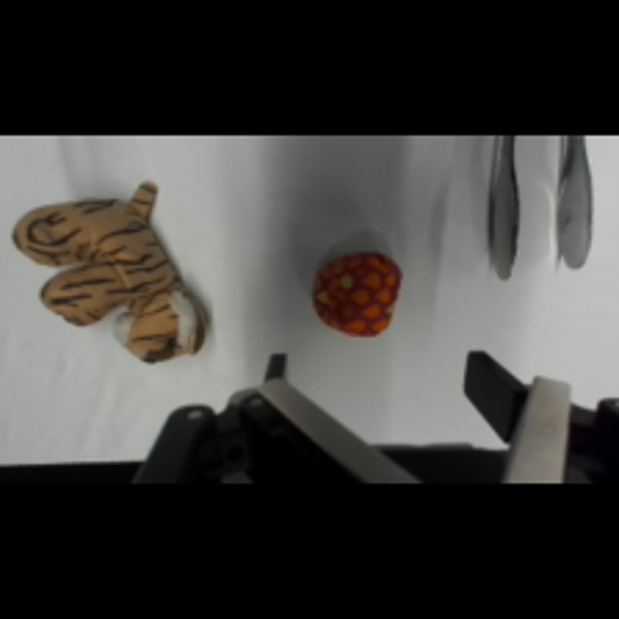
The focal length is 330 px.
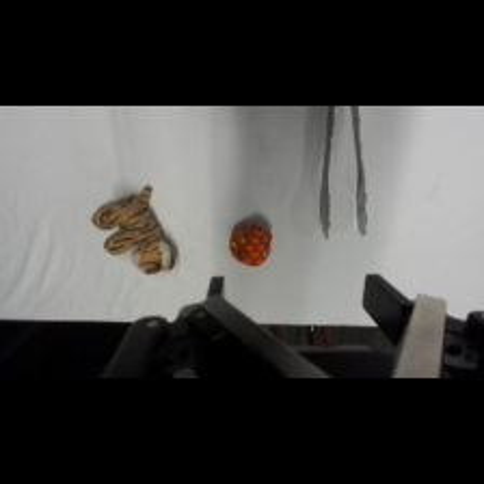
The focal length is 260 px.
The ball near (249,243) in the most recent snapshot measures 0.060 m across.
